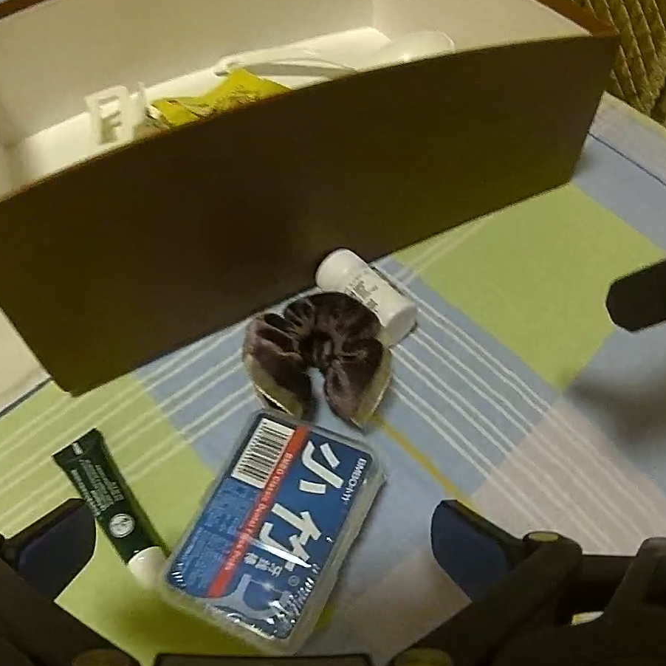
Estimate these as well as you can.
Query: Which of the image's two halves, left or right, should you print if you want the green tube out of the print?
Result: Right
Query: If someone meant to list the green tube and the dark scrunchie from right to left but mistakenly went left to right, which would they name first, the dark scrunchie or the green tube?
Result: The green tube
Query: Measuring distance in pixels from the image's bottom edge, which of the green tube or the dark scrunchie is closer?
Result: The green tube
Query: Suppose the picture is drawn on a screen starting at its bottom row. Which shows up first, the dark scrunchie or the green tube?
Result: The green tube
